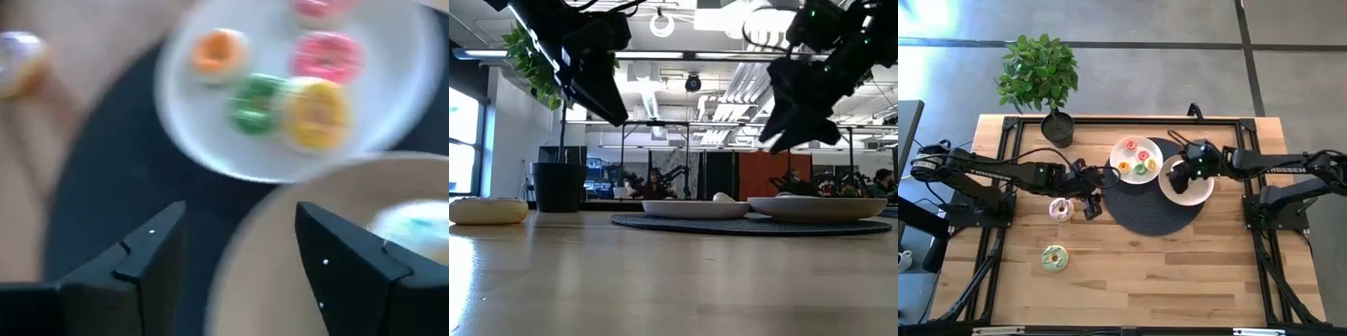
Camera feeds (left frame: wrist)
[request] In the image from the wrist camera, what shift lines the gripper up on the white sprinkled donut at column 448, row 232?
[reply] Right: 10.5 cm / down: 3.3 cm
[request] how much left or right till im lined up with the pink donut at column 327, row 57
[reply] Right: 6.9 cm
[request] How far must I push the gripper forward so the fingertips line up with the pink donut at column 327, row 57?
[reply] 14.1 cm
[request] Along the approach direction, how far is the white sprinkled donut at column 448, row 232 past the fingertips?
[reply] 3.9 cm
